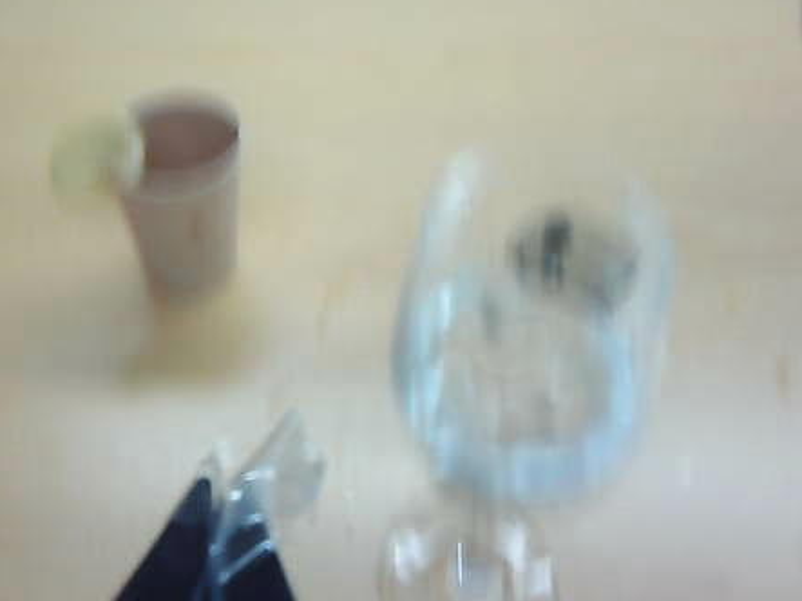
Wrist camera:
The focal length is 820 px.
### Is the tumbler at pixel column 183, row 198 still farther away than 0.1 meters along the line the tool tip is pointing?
yes

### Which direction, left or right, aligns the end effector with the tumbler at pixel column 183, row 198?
left

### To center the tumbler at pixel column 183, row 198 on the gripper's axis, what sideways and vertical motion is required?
0.051 meters left / 0.124 meters down

